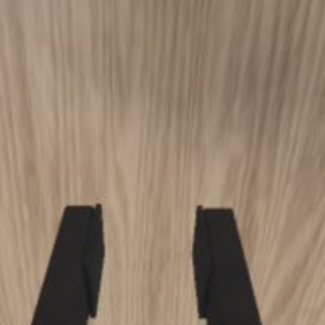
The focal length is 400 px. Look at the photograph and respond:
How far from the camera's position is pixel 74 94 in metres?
0.235

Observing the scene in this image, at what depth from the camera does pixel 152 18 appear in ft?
0.702

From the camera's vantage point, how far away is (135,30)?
21.7cm

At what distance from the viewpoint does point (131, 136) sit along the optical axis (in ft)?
0.823

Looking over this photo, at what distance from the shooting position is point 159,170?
0.868 feet

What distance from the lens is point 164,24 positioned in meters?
0.216

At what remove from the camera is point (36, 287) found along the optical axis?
1.049 feet

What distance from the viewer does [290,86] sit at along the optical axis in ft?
0.775
